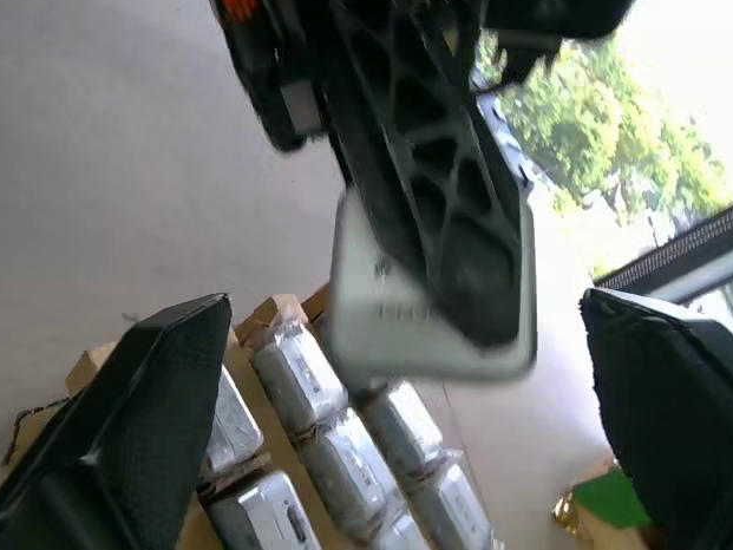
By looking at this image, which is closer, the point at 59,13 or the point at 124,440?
the point at 124,440

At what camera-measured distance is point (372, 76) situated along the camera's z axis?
3.63 inches

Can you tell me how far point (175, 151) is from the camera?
285mm

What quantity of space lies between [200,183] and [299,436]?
0.171m

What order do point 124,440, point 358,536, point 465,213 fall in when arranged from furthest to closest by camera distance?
point 358,536 → point 465,213 → point 124,440

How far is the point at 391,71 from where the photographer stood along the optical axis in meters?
0.091

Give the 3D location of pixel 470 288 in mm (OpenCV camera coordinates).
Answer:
(19, 2, 87)

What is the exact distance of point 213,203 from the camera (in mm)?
283

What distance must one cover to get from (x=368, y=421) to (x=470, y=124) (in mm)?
167

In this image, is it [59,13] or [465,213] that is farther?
[59,13]

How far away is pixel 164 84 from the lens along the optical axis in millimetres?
308

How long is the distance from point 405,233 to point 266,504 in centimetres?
12.4

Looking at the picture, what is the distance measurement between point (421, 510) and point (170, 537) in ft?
0.545

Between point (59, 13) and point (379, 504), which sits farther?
point (59, 13)

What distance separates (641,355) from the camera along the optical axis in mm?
77

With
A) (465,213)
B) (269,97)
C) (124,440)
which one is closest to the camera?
(124,440)

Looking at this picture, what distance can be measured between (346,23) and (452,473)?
20.3cm

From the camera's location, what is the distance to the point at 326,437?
0.627 feet

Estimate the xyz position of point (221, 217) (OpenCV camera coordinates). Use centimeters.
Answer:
(-8.8, -3.5, 28.2)

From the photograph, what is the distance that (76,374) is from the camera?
0.157 metres

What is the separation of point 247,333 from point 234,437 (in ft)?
0.193

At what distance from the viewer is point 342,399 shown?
0.210 m

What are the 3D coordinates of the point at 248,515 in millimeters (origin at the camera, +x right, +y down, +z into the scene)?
(-41, 83, 160)
